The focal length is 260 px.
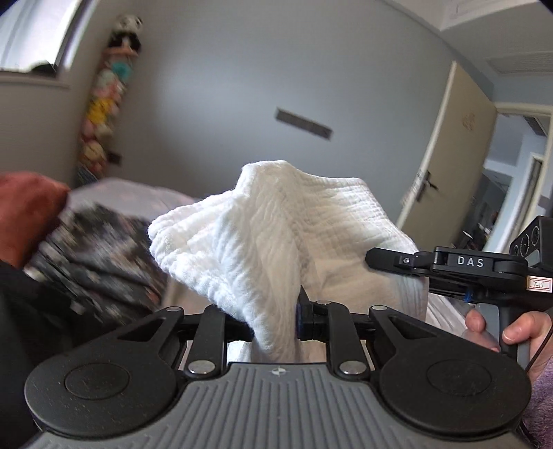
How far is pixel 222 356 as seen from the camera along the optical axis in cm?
6.7

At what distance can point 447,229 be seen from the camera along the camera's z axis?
198.9cm

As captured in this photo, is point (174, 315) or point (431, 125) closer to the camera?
point (174, 315)

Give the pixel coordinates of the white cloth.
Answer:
(276, 235)

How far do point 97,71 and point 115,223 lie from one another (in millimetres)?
1752

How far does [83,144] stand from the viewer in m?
1.459

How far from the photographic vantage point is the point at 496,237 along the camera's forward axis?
239.4 centimetres

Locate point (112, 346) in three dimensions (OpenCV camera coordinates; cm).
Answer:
(-5.0, 3.6, 6.1)

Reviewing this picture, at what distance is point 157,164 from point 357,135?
1551mm

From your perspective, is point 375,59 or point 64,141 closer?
point 64,141

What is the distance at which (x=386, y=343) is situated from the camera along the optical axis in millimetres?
74

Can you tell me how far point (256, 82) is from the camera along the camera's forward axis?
1.642 m

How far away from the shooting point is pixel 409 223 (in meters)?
1.884

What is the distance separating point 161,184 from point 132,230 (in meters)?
1.576

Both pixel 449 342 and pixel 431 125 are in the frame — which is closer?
pixel 449 342

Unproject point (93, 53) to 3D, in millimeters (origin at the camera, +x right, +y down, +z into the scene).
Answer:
(-1287, -1245, 1119)

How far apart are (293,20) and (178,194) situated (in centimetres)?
159.3

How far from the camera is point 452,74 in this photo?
1489 millimetres
